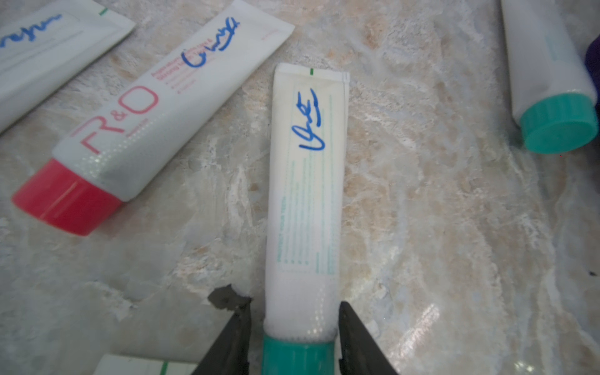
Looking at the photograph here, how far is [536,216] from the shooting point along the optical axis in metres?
0.12

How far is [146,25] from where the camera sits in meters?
0.14

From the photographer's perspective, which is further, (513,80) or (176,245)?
(513,80)

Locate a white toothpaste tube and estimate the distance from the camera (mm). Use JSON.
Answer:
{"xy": [305, 194], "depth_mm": 97}

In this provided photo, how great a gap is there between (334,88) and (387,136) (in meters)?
0.04

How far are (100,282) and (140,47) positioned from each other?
0.13 m

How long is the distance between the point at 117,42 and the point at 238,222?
5.15 inches

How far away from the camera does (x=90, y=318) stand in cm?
9.0

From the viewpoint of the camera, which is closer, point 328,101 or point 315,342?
point 315,342

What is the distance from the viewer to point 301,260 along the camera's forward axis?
87 mm

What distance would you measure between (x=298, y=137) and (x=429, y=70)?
11.6 centimetres

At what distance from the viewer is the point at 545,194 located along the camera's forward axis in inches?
5.08

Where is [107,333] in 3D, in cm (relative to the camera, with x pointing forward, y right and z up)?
(9.0, -8.1, -5.8)

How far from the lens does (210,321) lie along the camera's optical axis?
9.4 centimetres

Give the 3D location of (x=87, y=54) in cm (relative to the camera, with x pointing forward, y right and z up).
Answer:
(12.1, -12.1, 7.2)

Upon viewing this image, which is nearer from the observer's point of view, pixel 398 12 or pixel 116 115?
pixel 116 115

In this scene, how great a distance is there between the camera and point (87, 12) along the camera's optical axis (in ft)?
0.42

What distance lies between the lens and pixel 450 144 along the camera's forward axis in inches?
5.23
